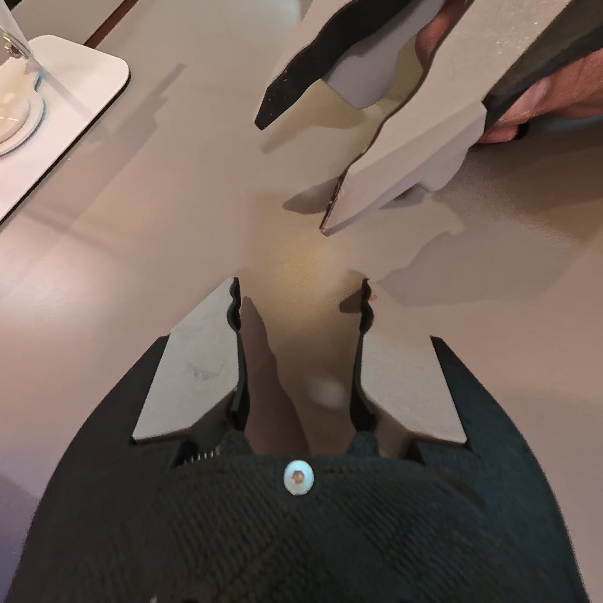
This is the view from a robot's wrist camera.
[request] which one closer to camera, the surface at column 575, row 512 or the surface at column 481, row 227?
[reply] surface at column 575, row 512
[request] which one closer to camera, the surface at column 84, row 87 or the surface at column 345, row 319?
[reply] surface at column 345, row 319
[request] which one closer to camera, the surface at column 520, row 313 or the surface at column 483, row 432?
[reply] surface at column 483, row 432
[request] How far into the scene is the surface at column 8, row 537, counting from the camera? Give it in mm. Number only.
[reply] 144
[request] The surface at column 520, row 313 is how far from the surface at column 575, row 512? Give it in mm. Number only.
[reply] 91
